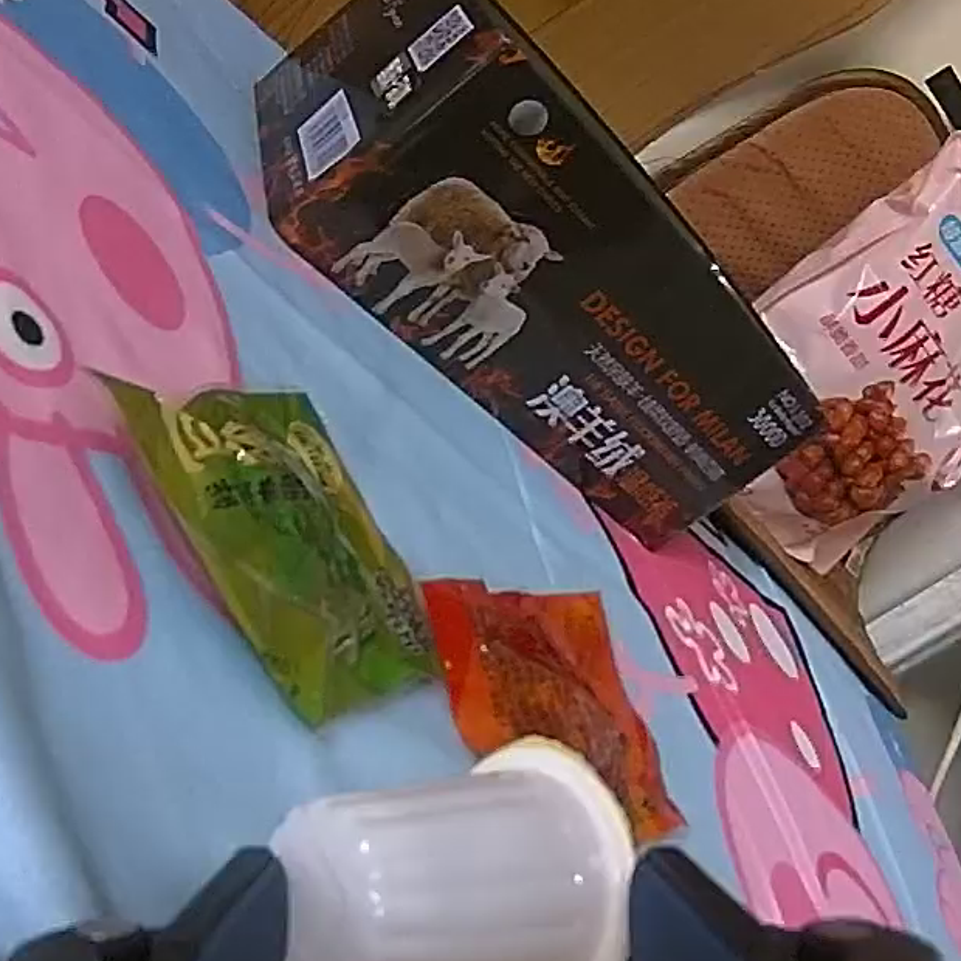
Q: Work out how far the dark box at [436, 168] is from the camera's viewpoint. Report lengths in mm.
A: Somewhere near 295 millimeters.
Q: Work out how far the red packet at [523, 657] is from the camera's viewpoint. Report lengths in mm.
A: Somewhere near 252 millimeters.
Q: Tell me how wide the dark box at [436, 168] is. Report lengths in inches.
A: Probably around 3.3 inches.
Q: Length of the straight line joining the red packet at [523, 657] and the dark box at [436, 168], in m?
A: Approximately 0.138 meters.
